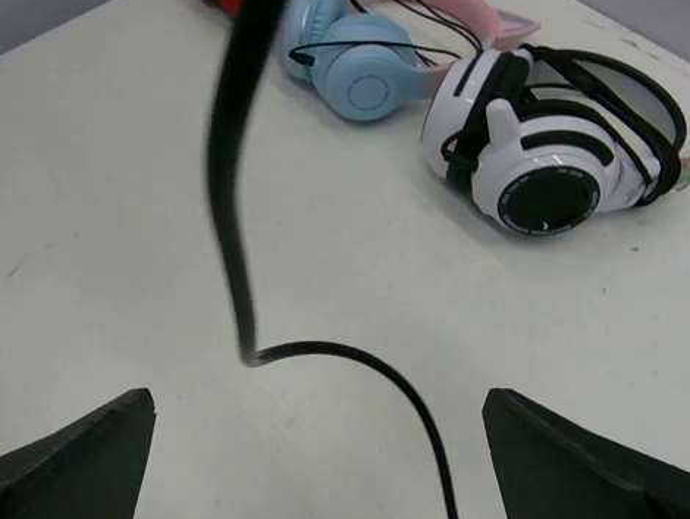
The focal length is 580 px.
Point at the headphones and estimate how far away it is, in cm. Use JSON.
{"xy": [540, 163], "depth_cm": 36.7}
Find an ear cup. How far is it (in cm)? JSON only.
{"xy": [364, 80], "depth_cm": 45.5}
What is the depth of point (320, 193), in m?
0.47
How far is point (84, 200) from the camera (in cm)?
48.2
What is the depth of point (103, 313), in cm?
42.7
